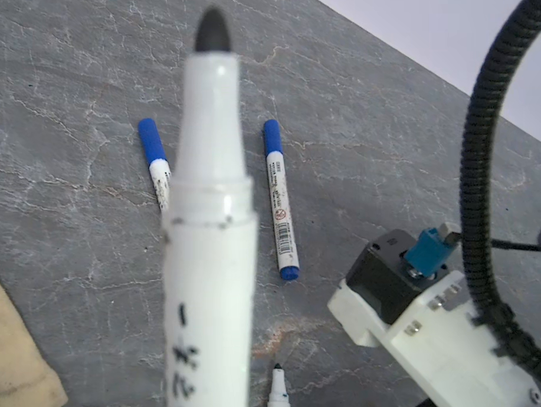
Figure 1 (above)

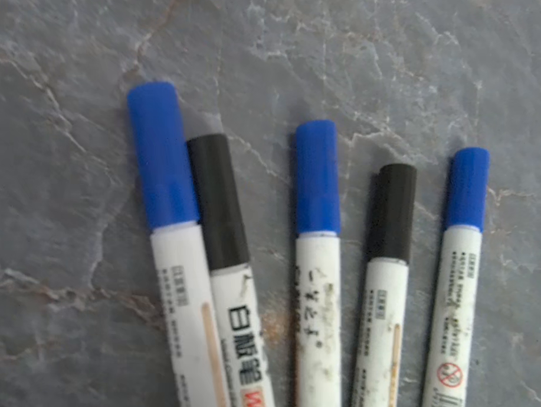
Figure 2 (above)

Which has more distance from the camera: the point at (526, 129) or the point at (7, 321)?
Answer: the point at (526, 129)
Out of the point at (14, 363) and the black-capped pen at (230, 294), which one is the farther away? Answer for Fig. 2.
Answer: the black-capped pen at (230, 294)
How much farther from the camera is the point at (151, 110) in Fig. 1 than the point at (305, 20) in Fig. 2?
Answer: 0.149 m
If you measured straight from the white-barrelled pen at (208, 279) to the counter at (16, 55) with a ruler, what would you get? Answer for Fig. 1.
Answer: 0.291 m
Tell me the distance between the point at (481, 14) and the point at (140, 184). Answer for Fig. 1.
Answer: 0.514 m
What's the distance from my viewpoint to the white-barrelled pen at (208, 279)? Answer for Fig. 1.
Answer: 0.050 m
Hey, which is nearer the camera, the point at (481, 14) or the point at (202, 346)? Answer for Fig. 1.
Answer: the point at (202, 346)
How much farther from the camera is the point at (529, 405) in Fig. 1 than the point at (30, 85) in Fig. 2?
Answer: 0.101 m
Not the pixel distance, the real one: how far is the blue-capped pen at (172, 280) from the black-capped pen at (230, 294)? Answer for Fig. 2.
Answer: 0.018 m
